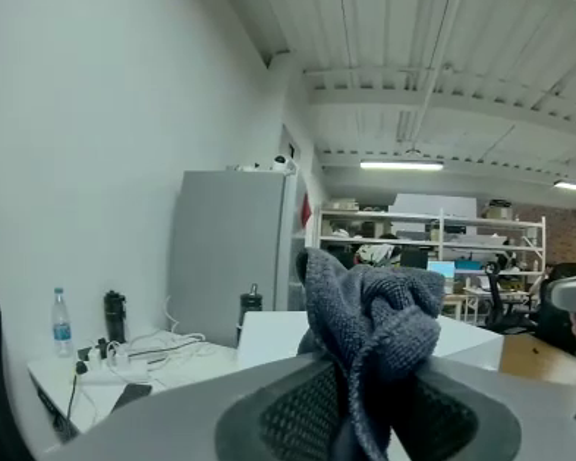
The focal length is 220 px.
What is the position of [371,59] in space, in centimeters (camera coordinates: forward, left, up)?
(165.1, -64.7, 158.3)

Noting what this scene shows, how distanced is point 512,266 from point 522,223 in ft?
2.476

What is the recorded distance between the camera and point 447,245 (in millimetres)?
2800

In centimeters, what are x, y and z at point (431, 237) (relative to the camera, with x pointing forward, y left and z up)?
(291.3, -218.6, -8.3)

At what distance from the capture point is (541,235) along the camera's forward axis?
2.083 metres

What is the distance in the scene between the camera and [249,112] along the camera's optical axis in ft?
5.488

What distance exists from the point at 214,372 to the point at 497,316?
8.777 ft

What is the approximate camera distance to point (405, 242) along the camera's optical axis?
117.08 inches

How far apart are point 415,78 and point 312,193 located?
2.086 m

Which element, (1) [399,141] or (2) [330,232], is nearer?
(1) [399,141]

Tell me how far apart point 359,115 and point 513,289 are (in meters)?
3.451

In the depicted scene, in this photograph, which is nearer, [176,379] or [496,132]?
[176,379]

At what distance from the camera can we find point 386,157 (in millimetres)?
3406

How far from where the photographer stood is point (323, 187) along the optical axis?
4.039m

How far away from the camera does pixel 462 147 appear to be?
2525 mm

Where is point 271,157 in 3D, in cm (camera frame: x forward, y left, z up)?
(166.5, 13.2, 53.7)

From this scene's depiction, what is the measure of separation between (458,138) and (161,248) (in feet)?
11.405

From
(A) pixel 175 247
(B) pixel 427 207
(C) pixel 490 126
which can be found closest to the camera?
(A) pixel 175 247

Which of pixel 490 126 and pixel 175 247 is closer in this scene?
pixel 175 247

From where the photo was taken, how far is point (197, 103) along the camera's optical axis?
1181 millimetres

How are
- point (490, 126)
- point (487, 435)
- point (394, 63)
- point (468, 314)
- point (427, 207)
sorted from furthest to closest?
1. point (427, 207)
2. point (468, 314)
3. point (490, 126)
4. point (394, 63)
5. point (487, 435)

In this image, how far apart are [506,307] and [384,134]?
9.939ft

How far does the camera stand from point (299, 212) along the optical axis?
1.061 meters
